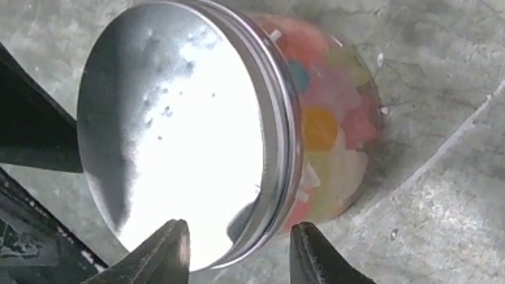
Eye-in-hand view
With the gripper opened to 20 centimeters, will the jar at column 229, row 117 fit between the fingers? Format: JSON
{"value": true}

